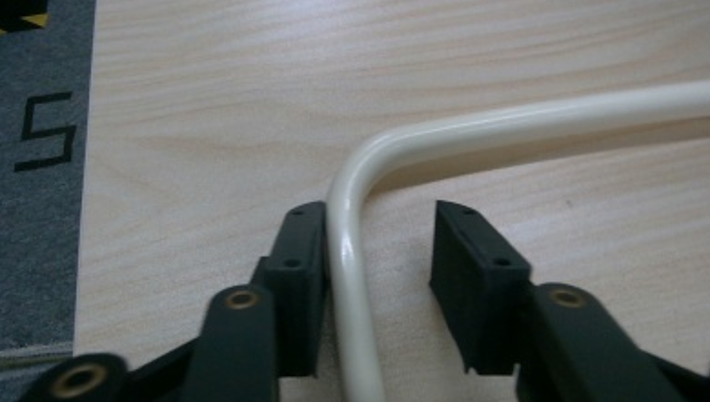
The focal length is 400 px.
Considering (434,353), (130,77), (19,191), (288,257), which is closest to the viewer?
(288,257)

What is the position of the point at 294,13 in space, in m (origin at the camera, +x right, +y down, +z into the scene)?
(-0.023, -0.072, 0.152)

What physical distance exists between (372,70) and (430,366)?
3.89 inches

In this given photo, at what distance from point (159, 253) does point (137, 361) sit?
29 millimetres

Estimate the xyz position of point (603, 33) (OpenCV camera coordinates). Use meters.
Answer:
(0.094, -0.063, 0.151)

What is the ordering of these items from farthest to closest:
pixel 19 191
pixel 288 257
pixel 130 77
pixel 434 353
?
pixel 19 191 > pixel 130 77 > pixel 434 353 > pixel 288 257

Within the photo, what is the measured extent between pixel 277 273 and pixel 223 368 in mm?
20

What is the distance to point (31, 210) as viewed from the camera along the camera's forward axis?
79.0 cm

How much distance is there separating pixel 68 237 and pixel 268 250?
85.2 cm

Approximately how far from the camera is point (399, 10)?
15.4 centimetres

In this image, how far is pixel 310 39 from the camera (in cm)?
14.7

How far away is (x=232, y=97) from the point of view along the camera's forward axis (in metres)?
0.136

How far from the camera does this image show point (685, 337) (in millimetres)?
106

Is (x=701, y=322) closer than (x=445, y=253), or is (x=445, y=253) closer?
(x=445, y=253)

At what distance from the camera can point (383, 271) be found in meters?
0.112

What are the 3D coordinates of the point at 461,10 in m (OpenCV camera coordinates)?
(0.041, -0.074, 0.154)

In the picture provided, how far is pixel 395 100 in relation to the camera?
0.446ft

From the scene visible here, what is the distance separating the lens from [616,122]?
0.125m

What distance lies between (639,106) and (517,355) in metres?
0.097

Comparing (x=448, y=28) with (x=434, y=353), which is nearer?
(x=434, y=353)

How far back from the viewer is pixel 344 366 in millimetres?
86

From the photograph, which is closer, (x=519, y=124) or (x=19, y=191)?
(x=519, y=124)

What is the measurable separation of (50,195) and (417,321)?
0.956 meters
